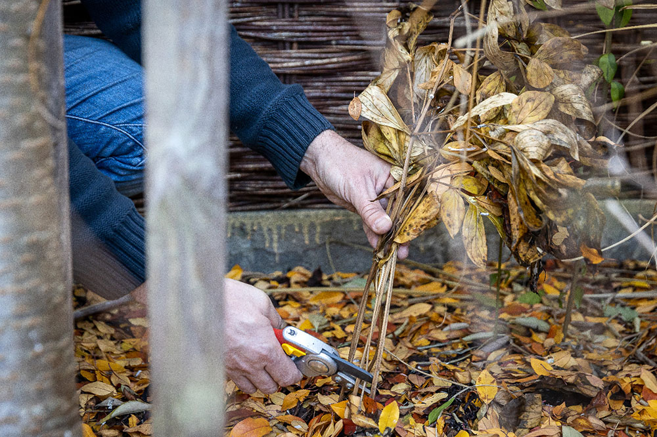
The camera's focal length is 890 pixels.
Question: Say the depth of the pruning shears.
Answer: The depth is 42.3 inches.

